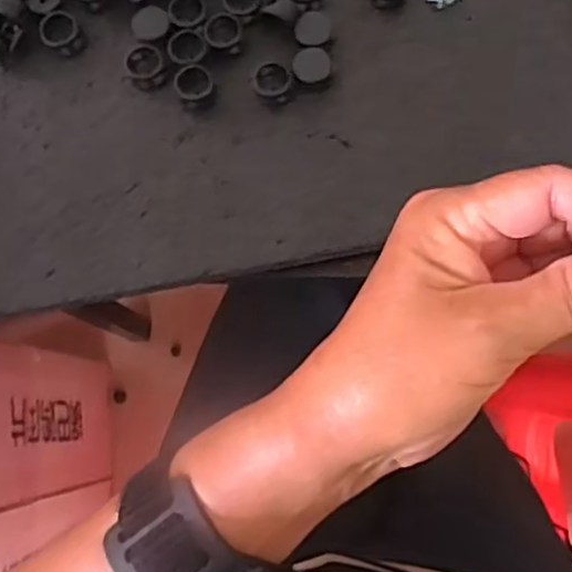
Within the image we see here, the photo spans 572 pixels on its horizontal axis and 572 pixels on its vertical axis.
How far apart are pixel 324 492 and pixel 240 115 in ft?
0.548

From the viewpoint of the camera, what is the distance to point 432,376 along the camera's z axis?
207mm

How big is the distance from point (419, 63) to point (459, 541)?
290 mm

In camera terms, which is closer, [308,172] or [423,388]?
[423,388]

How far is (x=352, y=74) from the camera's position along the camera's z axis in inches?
12.32

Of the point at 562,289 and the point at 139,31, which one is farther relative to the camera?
the point at 139,31

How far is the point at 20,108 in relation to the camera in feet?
1.052

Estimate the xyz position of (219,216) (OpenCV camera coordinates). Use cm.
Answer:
(-2.8, -2.9, 30.0)

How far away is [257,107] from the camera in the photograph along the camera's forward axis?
0.313 m

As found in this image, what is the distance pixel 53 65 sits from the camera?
32.0 cm

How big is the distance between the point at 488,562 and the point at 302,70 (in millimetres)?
313

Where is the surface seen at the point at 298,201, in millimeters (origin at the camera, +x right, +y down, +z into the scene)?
(5, -36, 299)

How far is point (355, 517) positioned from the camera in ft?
1.500

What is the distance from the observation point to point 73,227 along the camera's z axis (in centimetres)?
30.1

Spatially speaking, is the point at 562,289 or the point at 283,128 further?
the point at 283,128

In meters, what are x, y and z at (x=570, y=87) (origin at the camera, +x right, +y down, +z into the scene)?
(0.124, -0.087, 0.304)

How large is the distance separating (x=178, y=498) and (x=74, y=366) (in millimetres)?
812

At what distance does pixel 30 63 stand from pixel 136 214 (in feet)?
0.289

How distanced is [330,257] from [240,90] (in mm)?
87

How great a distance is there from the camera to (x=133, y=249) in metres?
0.297

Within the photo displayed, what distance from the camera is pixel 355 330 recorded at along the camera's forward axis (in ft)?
0.739
